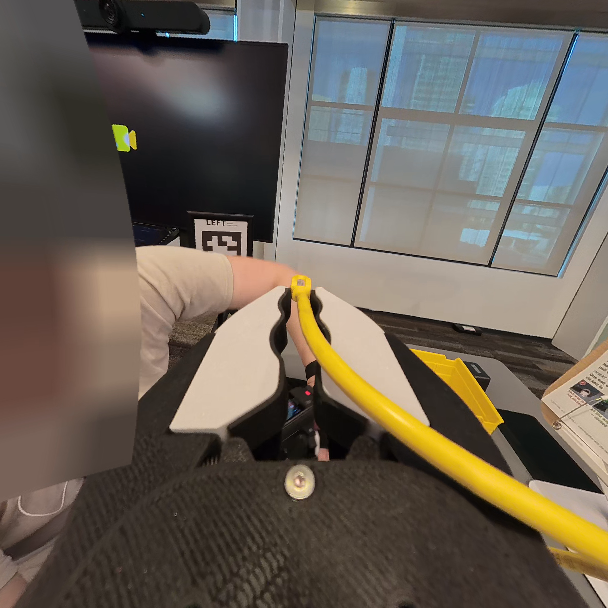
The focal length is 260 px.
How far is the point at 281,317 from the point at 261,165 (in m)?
1.59

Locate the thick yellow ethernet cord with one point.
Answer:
(411,424)

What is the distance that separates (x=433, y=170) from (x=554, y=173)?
1132 mm

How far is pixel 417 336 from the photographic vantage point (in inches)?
106.82

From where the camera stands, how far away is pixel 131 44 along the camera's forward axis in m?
1.35

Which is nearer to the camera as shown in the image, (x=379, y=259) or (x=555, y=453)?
(x=555, y=453)

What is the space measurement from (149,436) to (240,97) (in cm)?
173.9

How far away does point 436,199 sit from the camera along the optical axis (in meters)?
2.74

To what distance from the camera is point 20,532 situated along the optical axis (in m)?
0.29

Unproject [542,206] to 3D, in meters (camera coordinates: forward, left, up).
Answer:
(2.620, -2.450, 0.997)

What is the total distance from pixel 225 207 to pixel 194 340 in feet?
3.67

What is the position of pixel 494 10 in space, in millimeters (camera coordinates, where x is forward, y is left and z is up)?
(2132, -1592, 2449)

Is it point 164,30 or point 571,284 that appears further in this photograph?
point 571,284

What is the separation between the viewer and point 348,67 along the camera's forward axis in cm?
246.5

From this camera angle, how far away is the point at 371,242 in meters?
2.96

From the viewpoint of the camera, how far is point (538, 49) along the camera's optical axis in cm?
223.0

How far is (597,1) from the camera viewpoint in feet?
6.63

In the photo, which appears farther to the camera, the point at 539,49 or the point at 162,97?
the point at 539,49
